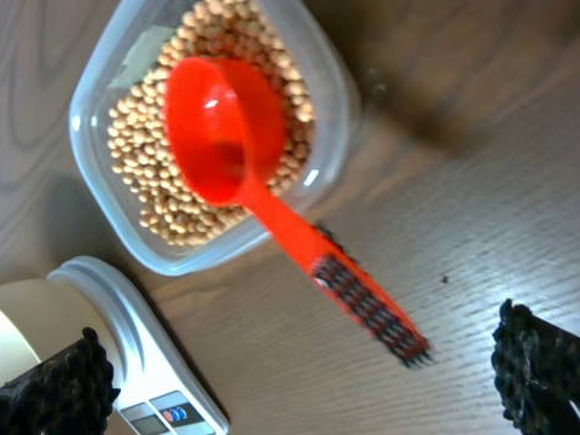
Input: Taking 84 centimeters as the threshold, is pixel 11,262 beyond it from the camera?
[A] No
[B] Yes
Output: A
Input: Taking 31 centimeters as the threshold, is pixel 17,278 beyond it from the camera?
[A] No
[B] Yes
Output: B
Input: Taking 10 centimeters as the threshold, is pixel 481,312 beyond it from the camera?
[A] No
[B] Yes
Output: B
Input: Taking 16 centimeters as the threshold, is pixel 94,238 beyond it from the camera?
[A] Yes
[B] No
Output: A
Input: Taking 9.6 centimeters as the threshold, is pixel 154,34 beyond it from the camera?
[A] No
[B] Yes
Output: B
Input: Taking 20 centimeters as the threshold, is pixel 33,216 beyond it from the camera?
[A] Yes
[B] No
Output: A
